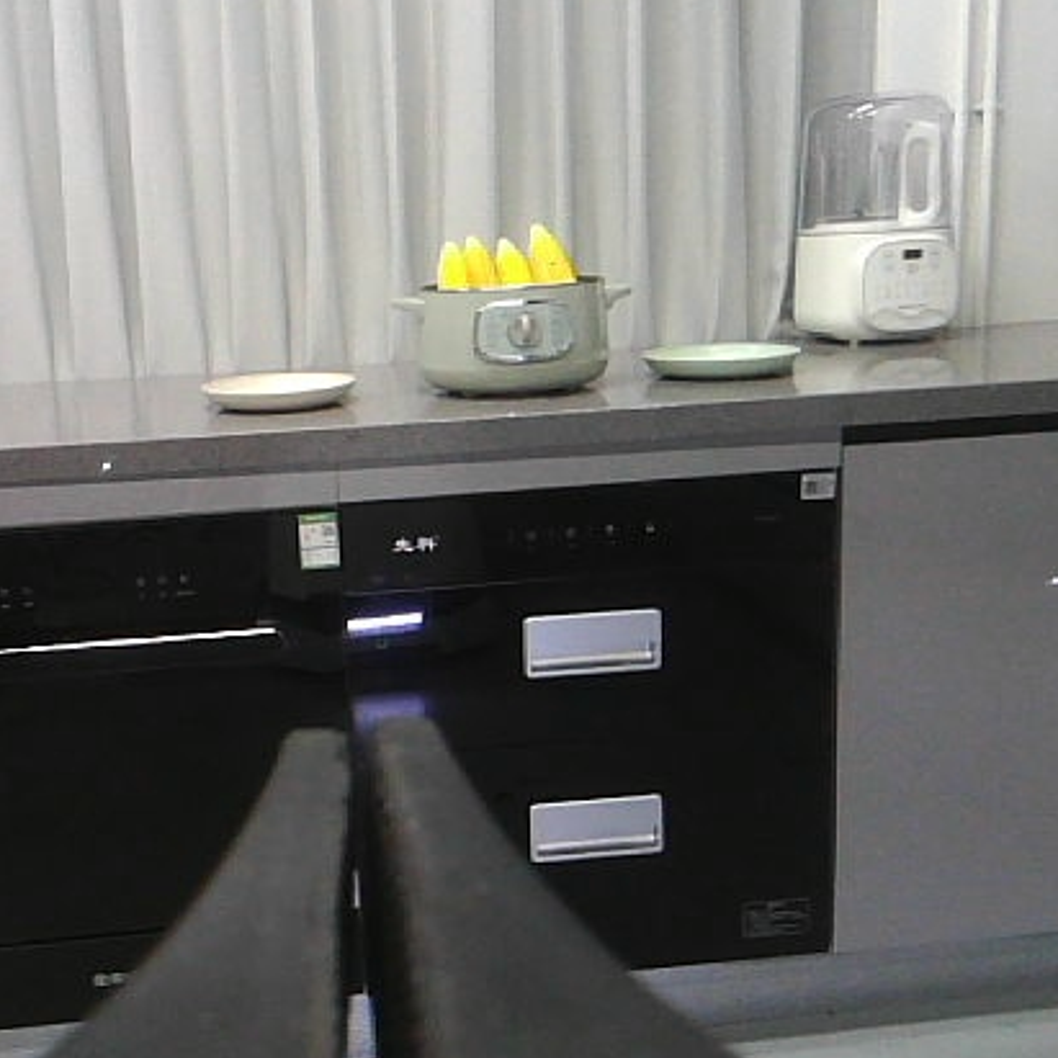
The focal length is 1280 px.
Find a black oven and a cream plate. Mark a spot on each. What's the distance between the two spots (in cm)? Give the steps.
Black oven: pixel (65, 701), depth: about 145.0 cm
Cream plate: pixel (294, 389), depth: about 165.2 cm
Difference in the image plane: about 44.5 cm
Depth difference = 165.2 - 145.0 = 20.2 cm
Straight-line distance = sqrt(difference in the image plane^2 + depth difference^2) = sqrt(44.5^2 + 20.2^2) = 48.9 cm
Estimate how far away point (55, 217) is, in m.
1.952
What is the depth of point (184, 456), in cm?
139.8
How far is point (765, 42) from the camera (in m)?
1.970
